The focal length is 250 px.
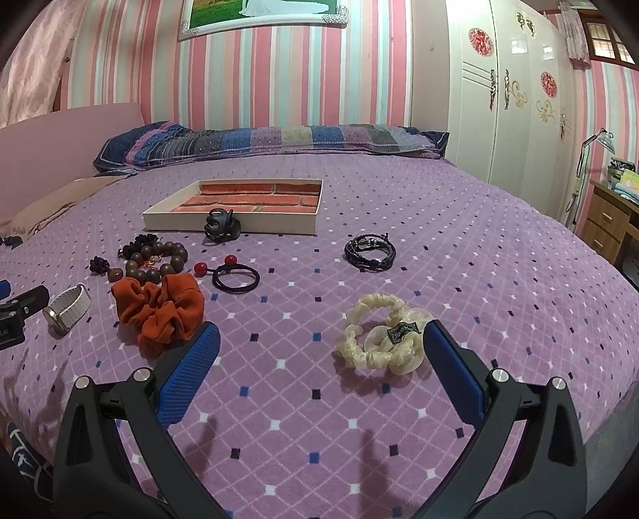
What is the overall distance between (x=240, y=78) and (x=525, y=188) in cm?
236.8

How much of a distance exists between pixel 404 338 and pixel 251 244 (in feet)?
0.820

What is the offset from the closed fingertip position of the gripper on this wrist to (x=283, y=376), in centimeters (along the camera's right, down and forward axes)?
(-2.8, 5.7, 4.2)

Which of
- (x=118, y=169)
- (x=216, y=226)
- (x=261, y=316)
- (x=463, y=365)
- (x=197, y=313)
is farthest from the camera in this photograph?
(x=118, y=169)

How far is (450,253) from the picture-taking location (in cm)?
32.5

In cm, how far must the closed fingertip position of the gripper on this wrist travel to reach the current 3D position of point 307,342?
7.7

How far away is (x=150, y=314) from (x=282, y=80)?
1932 mm

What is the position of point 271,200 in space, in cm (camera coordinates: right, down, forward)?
(-10.3, -11.9, 52.7)

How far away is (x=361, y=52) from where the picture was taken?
1.418 m

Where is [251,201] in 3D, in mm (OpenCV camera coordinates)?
(-147, -117, 523)

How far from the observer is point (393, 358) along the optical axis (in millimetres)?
158

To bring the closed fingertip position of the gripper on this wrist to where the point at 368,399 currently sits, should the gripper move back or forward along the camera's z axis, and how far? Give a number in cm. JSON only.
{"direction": "forward", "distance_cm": 2.8}

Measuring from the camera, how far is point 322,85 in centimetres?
156.3

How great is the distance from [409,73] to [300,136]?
1221 millimetres

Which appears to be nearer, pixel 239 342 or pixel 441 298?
pixel 239 342

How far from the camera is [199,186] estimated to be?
23.06 inches

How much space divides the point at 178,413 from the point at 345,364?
0.140m

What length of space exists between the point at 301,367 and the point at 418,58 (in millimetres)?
2136

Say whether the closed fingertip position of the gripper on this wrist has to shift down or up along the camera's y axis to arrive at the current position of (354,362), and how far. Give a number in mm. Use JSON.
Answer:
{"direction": "down", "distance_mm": 39}

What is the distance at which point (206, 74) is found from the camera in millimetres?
1423

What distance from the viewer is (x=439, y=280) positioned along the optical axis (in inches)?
10.48

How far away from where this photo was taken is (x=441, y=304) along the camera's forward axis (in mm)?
230

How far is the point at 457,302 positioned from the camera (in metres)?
0.230

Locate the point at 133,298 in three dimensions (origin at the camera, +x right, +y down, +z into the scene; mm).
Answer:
(-159, 38, 166)

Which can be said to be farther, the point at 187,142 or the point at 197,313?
the point at 187,142

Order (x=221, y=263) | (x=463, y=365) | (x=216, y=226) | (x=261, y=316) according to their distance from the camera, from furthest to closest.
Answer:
1. (x=216, y=226)
2. (x=221, y=263)
3. (x=261, y=316)
4. (x=463, y=365)

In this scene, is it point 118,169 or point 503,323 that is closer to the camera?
point 503,323
